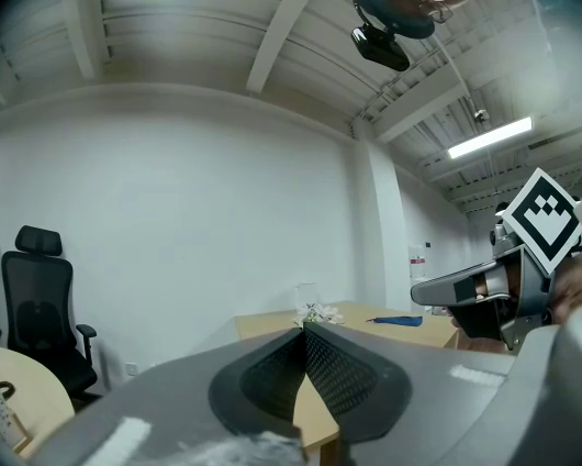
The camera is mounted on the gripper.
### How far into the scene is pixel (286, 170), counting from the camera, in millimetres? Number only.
1386

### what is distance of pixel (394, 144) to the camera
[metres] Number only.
2.143

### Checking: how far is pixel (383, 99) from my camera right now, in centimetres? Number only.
145.4

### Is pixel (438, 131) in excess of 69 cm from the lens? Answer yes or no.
Yes

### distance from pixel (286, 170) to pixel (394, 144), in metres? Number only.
1.991

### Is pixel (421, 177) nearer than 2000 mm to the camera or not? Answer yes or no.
No

